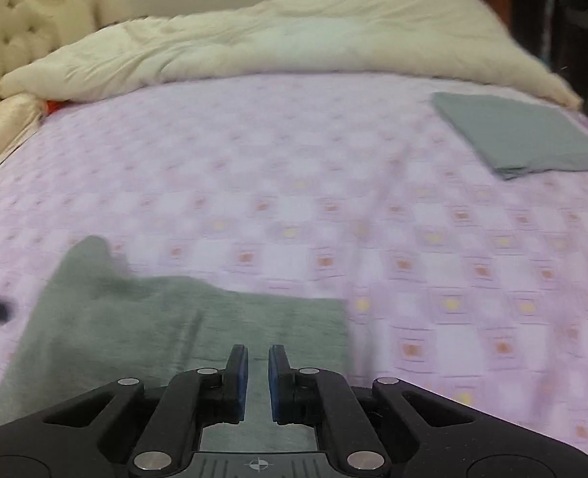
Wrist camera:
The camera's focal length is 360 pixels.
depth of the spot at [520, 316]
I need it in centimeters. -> About 26.6 cm.
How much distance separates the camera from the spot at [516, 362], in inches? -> Its depth is about 9.2 in.
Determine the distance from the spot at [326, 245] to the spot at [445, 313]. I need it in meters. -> Looks like 0.130 m.
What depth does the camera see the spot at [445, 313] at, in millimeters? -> Roughly 278 mm.
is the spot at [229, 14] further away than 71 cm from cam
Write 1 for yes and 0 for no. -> 1
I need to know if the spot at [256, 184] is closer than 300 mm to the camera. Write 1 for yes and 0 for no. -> 0
